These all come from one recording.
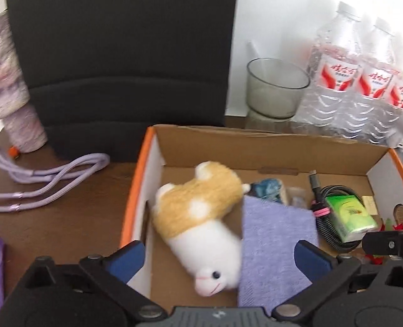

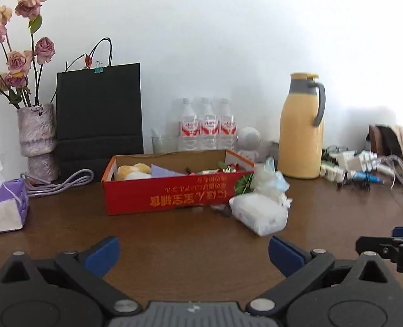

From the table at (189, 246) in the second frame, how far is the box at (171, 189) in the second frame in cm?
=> 13 centimeters.
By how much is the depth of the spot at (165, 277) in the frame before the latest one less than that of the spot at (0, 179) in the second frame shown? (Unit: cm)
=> 12 centimeters.
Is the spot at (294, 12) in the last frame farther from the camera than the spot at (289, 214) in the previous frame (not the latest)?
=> Yes.
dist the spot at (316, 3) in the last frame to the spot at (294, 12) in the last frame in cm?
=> 15 centimeters.
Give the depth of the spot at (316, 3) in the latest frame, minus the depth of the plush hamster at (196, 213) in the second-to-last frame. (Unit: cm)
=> 55 centimeters.
